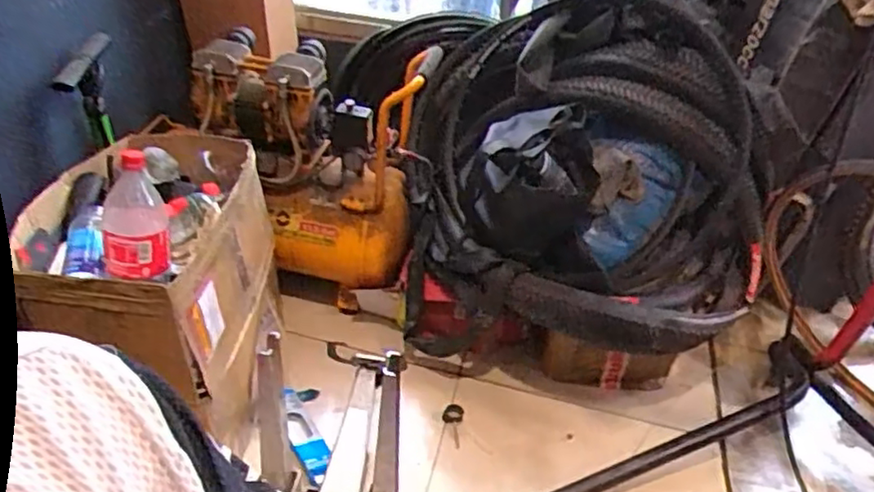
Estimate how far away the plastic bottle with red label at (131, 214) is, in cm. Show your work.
Edges: (131, 148), (137, 279)
Real span ≈ 20.1 cm
Span in pixels = √((137 - 131)² + (279 - 148)²) = 131 px
Focal length ≈ 660 px
Distance from the camera = focal length × real span / span in pixels = 660 × 20.1 / 131 = 101.3 cm
